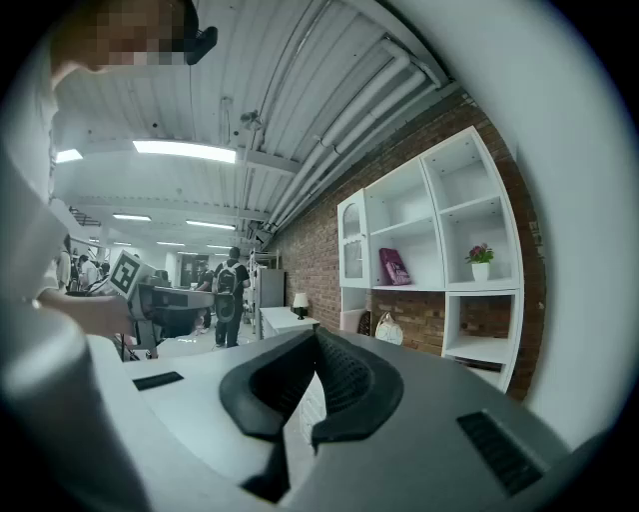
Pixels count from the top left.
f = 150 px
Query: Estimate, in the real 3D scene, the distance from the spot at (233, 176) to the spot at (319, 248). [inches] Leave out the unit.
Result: 71.9
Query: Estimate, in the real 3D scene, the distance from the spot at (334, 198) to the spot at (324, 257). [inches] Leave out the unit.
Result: 29.2
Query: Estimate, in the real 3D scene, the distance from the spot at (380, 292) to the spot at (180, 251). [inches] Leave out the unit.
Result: 198.0
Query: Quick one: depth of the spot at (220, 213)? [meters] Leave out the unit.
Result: 2.967
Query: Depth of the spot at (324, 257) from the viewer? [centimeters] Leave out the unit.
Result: 188.4
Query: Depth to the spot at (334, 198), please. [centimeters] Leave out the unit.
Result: 178.5
